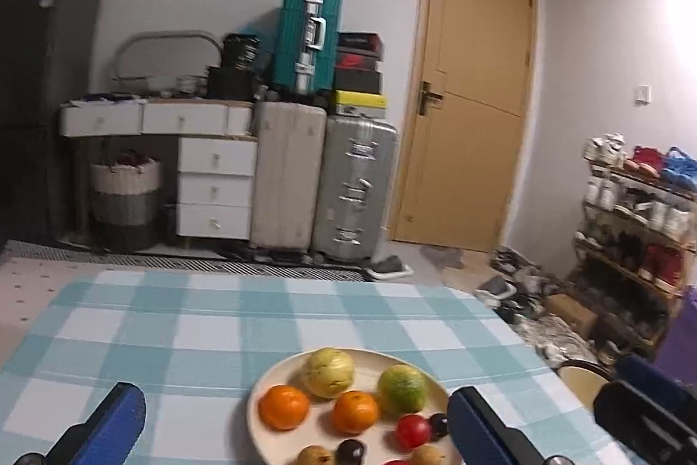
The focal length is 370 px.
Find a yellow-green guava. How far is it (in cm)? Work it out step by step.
Position in the image: (329, 371)
Opposite edges: (302, 368), (354, 379)
Apparent size = sqrt((354 - 302)**2 + (379 - 368)**2) = 53 px
Real size ~ 5.0 cm
Distance = focal length * real size / apparent size = 370 * 5.0 / 53 = 34.9 cm
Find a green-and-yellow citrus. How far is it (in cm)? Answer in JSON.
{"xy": [401, 389], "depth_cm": 31.1}
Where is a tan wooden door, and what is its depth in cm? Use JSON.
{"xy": [471, 93], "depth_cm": 192.7}
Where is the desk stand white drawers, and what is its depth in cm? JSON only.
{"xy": [215, 188], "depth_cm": 162.1}
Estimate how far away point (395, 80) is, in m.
1.878
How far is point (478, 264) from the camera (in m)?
2.152
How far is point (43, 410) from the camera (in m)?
0.268
